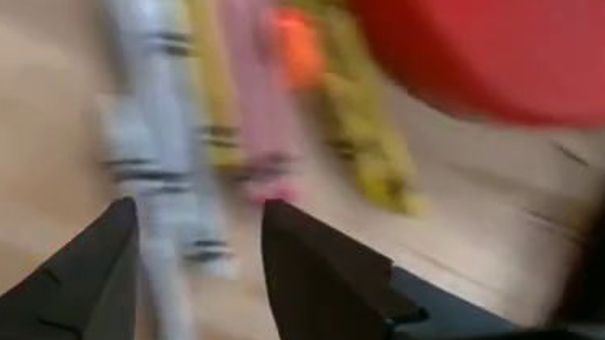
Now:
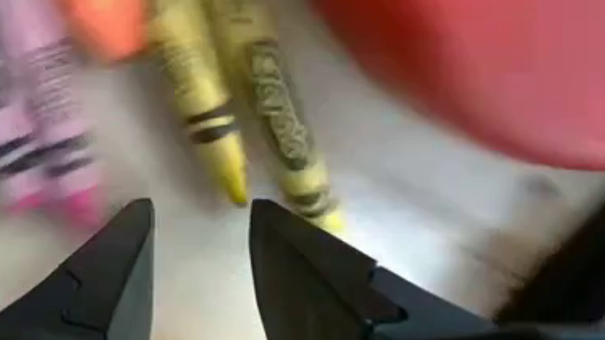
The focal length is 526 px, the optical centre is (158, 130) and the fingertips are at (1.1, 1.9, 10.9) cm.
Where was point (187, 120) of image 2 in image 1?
[338, 145]
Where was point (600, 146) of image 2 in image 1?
[590, 107]
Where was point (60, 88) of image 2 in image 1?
[275, 125]
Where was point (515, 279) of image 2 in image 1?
[572, 230]
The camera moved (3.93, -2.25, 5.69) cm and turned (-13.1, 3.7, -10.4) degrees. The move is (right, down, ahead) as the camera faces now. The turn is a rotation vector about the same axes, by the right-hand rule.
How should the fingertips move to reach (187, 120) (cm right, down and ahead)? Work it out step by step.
Match in image 1: (338, 145)
Lens distortion: small
Without the rotation = (338, 145) rotated by (13.1, -3.7, 10.4) degrees = (308, 54)
Parallax in x = 308 - 187 = 121 px
Pixels from centre = 308 - 158 = 150 px
Depth = (focal length * move right - pixels from centre * move ahead) / parallax = (526 * 3.93 - 150 * 5.69) / 121 = (2067.18 - 853.5) / 121 = 1213.68 / 121 = 10.0 cm
Right of the camera = (x - centre x) * depth / focal length = (187 - 158) * 10.0 / 526 = 0.6 cm
Down from the camera = (y - centre y) * depth / focal length = (120 - 130) * 10.0 / 526 = -0.2 cm
Offset = (right, down, depth) - fingertips = (0.6, -0.2, 10.0) - (1.1, 1.9, 10.9) = (-0.5, -2.1, -0.9) cm
Between the fingers? no
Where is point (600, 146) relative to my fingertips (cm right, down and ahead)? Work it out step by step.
Match in image 1: (590, 107)
Lens distortion: small
Without the rotation = (590, 107) rotated by (13.1, -3.7, 10.4) degrees = (551, 63)
Parallax in y = 63 - 146 = -83 px
Pixels from centre = 63 - 130 = -67 px
Depth = (focal length * move down - pixels from centre * move ahead) / parallax = (526 * (-2.25) - (-67) * 5.69) / (-83) = (-1183.5 - (-381.23)) / (-83) = -802.27 / (-83) = 9.7 cm
Right of the camera = (x - centre x) * depth / focal length = (600 - 158) * 9.7 / 526 = 8.2 cm
Down from the camera = (y - centre y) * depth / focal length = (146 - 130) * 9.7 / 526 = 0.3 cm
Offset = (right, down, depth) - fingertips = (8.2, 0.3, 9.7) - (1.1, 1.9, 10.9) = (7.1, -1.6, -1.2) cm
Between the fingers? no
